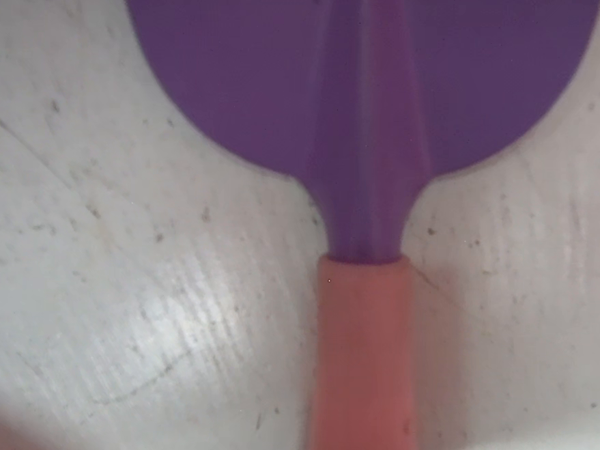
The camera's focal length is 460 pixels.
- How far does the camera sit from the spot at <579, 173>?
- Around 0.080 m
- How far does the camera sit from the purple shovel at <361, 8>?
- Around 0.074 m
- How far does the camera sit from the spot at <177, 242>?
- Around 0.095 m
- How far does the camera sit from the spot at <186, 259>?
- Around 0.096 m
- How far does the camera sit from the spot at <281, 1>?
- Around 0.077 m
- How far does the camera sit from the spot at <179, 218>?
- Around 0.093 m
